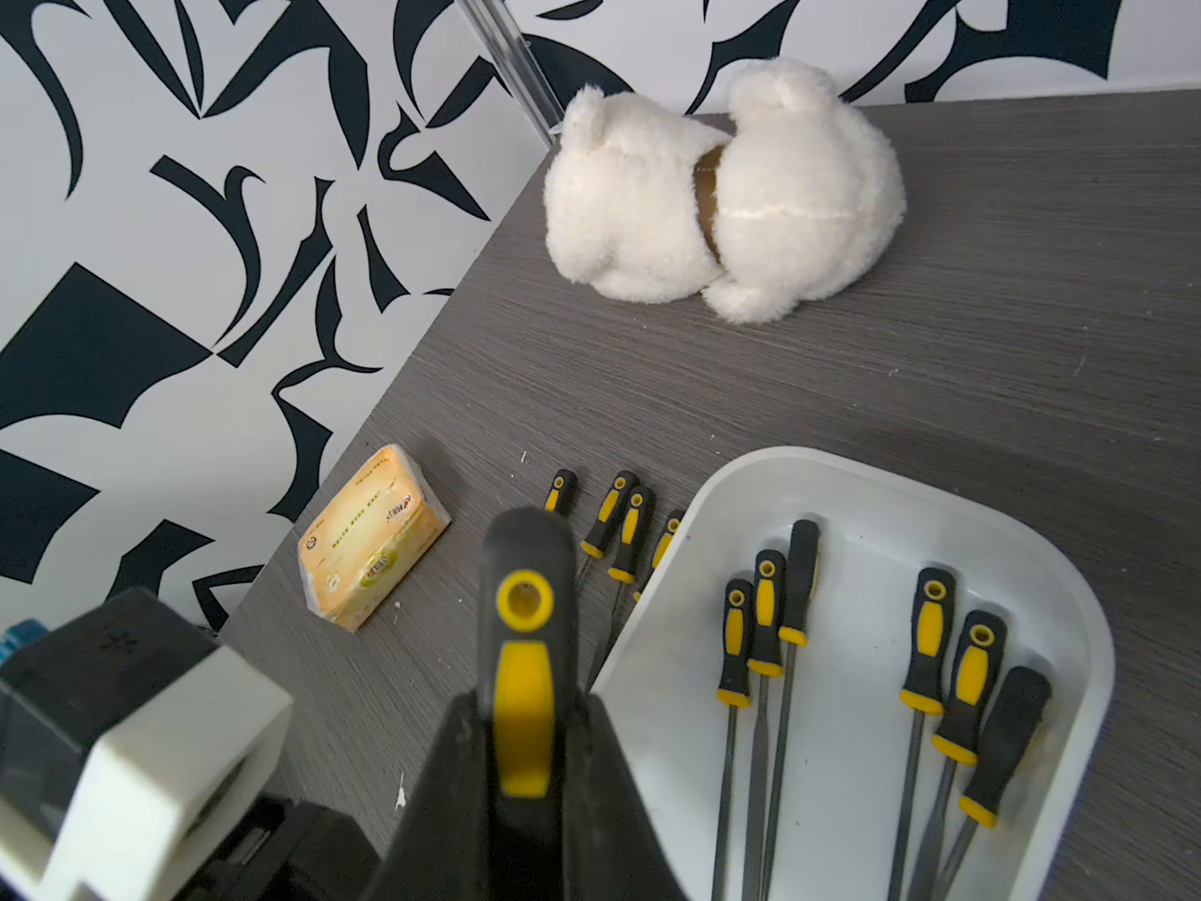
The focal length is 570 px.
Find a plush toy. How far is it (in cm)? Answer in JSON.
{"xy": [754, 220], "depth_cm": 34.5}
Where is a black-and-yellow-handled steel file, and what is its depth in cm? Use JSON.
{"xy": [934, 586], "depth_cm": 27.0}
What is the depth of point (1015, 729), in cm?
22.9
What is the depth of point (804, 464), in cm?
28.8
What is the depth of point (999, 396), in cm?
31.0
